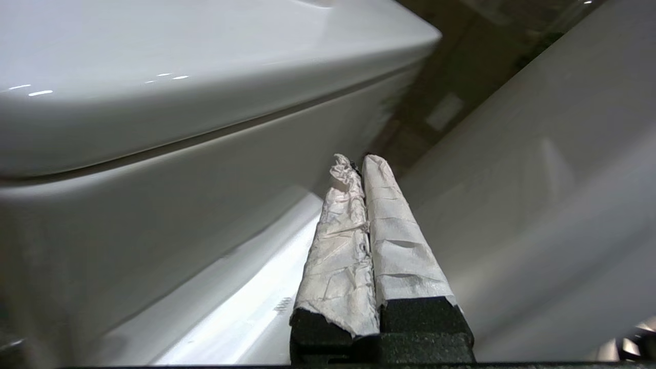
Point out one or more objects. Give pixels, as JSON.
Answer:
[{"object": "cistern", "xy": [154, 77]}]

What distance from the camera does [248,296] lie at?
1.264ft
